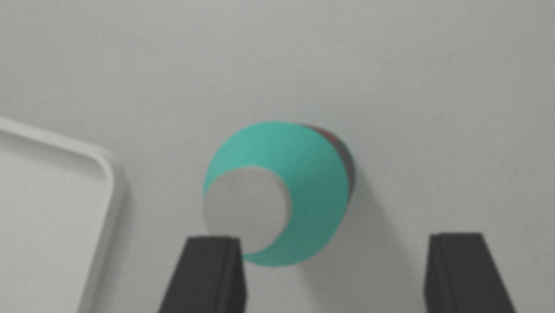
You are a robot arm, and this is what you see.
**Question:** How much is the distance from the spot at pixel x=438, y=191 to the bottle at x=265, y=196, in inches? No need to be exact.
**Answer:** 8 in.

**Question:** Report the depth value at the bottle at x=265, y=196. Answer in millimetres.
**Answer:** 195 mm.

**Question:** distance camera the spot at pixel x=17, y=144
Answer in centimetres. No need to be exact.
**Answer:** 42 cm.

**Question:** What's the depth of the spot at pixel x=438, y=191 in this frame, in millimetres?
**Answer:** 365 mm.

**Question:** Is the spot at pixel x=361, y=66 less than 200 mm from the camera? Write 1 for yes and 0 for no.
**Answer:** 0

